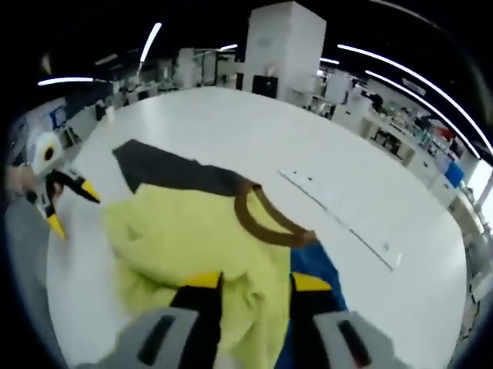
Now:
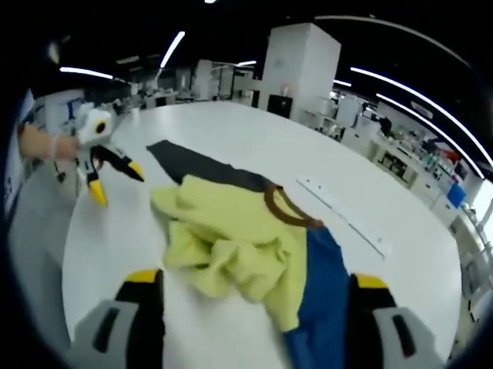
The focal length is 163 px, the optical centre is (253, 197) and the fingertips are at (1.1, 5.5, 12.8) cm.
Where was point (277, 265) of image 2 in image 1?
[245, 316]
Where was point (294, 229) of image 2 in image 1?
[273, 249]
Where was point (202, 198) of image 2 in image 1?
[155, 219]
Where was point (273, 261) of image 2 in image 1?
[240, 309]
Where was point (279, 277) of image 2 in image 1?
[245, 334]
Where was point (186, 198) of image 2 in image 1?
[135, 222]
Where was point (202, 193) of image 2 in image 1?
[156, 210]
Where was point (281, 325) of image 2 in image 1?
out of view
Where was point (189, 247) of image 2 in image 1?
[135, 294]
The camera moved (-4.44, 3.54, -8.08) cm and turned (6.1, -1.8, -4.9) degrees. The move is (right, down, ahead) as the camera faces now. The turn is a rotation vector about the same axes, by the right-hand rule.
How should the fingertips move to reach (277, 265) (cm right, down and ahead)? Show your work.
In image 1: (245, 316)
Lens distortion: too large to triangulate
Depth ≈ 19.7 cm
Right of the camera ≈ 3.1 cm
Down from the camera ≈ 8.8 cm
Offset = (right, down, depth) - fingertips = (3.1, 8.8, 19.7) - (1.1, 5.5, 12.8) = (2.0, 3.3, 6.9) cm
Between the fingers? no
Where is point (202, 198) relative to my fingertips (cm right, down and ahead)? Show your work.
In image 1: (155, 219)
Lens distortion: too large to triangulate
Depth ≈ 26.9 cm
Right of the camera ≈ -8.6 cm
Down from the camera ≈ 0.1 cm
Offset = (right, down, depth) - fingertips = (-8.6, 0.1, 26.9) - (1.1, 5.5, 12.8) = (-9.7, -5.4, 14.1) cm
Between the fingers? no
